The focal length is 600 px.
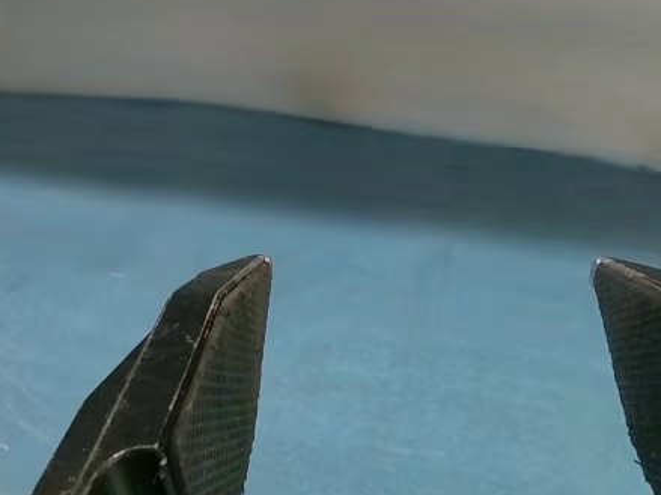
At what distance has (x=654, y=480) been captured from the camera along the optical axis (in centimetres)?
8.2

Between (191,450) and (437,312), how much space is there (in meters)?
0.29

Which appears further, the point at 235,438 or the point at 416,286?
the point at 416,286

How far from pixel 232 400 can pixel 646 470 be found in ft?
0.20

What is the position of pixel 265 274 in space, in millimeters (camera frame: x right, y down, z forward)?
(-11, 5, 101)

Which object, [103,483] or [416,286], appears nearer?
[103,483]

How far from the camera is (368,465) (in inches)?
10.43

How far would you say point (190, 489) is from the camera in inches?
2.64

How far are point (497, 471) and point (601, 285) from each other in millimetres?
184

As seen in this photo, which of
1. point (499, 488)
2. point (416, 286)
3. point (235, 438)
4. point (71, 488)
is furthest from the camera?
point (416, 286)

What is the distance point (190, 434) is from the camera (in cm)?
6.7

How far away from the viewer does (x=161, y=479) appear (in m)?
0.06

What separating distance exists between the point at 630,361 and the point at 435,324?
0.807ft

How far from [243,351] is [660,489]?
0.198 feet

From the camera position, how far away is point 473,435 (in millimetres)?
275

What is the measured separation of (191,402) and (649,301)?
0.06 m

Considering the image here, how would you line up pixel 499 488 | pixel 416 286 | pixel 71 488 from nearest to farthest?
pixel 71 488 → pixel 499 488 → pixel 416 286

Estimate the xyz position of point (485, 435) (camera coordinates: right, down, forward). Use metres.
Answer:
(0.071, 0.086, 0.274)

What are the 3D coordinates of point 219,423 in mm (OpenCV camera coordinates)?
(-14, 22, 76)

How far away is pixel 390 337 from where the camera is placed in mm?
327

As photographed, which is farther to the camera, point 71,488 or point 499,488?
point 499,488

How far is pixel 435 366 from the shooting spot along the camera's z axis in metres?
0.31

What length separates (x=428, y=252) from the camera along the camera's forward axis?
0.39 meters
